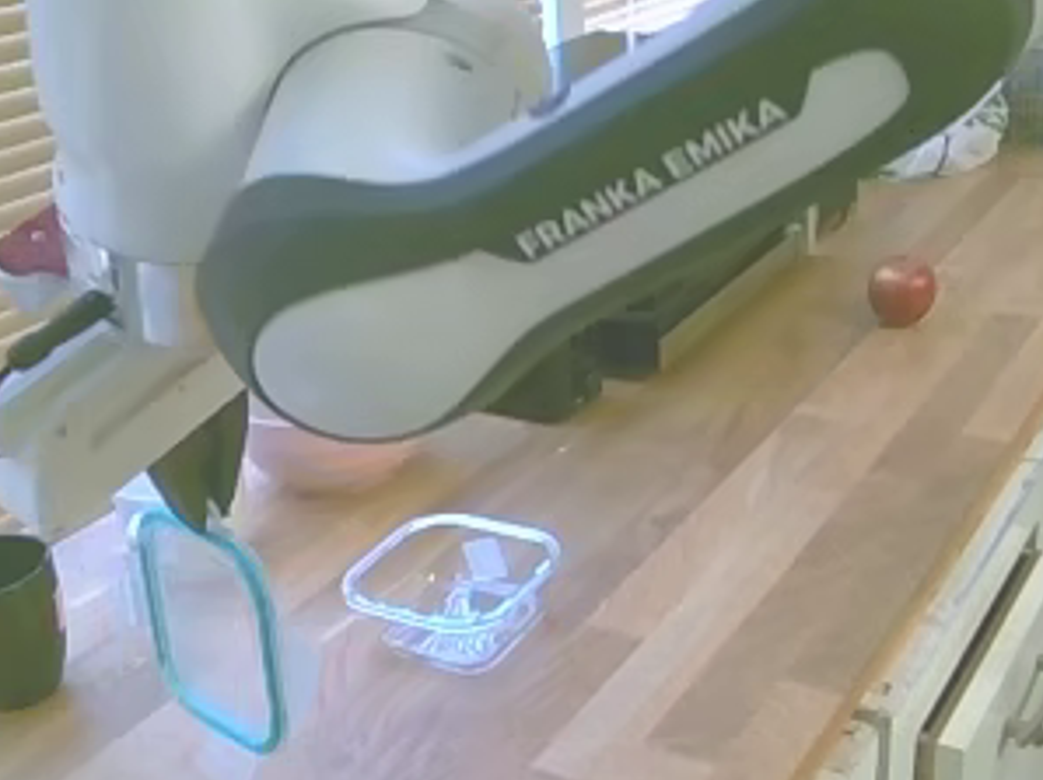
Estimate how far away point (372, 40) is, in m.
0.45
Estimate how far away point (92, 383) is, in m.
0.52
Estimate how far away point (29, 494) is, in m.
0.54
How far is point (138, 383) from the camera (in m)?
0.55
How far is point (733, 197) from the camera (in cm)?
37.6
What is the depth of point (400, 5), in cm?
44.8
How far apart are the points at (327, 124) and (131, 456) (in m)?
0.22
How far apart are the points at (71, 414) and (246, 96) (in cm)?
14.6
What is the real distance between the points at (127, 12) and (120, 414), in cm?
18.4
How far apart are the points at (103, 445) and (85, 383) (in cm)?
3.9
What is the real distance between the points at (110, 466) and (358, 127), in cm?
22.1
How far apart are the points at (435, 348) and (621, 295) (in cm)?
5.6
